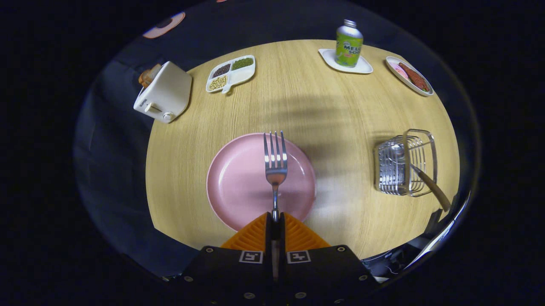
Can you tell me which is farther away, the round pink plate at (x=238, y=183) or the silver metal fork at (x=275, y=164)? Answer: Between the round pink plate at (x=238, y=183) and the silver metal fork at (x=275, y=164), the more distant from the lens is the round pink plate.
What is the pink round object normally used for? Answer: It is normally used for serving food.
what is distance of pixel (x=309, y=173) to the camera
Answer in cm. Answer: The estimated depth of pixel (x=309, y=173) from the camera is 22.4 cm.
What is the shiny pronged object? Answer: A fork.
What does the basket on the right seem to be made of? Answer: It seems to be made of metal wire.
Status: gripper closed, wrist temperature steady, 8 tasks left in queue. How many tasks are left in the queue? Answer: There are 8 tasks left in the queue.
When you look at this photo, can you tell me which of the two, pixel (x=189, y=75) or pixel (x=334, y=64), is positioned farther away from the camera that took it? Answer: Of pixel (x=189, y=75) and pixel (x=334, y=64), the camera is farther from pixel (x=189, y=75).
